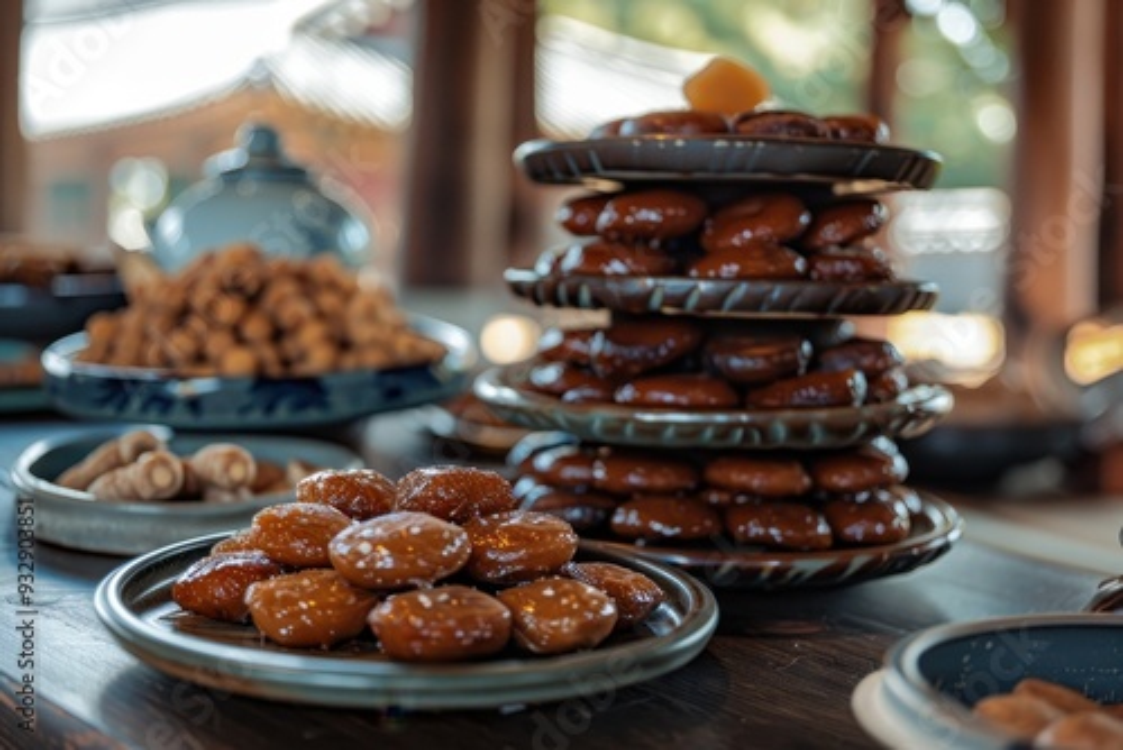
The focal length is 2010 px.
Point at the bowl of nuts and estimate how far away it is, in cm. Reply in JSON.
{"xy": [254, 349], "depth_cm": 109.2}
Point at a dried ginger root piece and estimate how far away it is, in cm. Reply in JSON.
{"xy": [108, 459], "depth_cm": 92.9}
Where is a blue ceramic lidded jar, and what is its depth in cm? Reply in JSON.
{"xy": [259, 209], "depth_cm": 127.3}
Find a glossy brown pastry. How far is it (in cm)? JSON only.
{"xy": [441, 625], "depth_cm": 67.8}
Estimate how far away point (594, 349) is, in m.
0.852
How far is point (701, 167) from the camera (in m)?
0.822
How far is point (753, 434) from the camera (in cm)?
81.1
